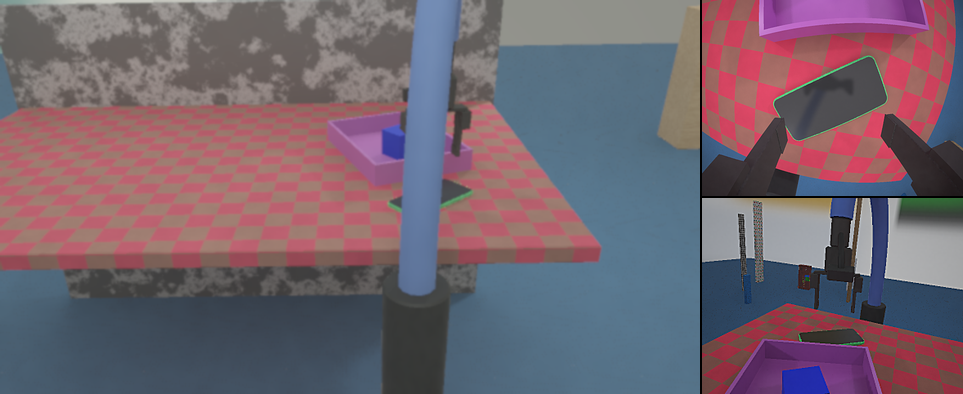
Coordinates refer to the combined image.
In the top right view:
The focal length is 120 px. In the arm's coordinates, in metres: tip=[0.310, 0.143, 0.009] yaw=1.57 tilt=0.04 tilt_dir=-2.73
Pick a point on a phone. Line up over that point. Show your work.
Phone: at (832, 99)
Going straight down, the gripper lands at: (830, 101)
Error right in the picture ≈ 0.002 m
Error up in the picture ≈ 0.003 m
Picture right, in the arm's axes = (cos(yaw), sin(yaw)) = (cos(1.57), sin(1.57)) = (0.001, 1.000)
Picture up, in the arm's axes = (-sin(yaw), cos(yaw)) = (-1.000, 0.001)
Move = error right × picture right + error up × picture up = 0.002 × (0.001, 1.000) + 0.003 × (-1.000, 0.001) = (-0.003, 0.002) m
New position = tip + move = (0.310, 0.143) + (-0.003, 0.002) = (0.307, 0.145) m
Length of the move = √((-0.003)² + 0.002²) = 0.004 m
Already lined up (within 0.02 m)? 0.004 < 0.02, so yes
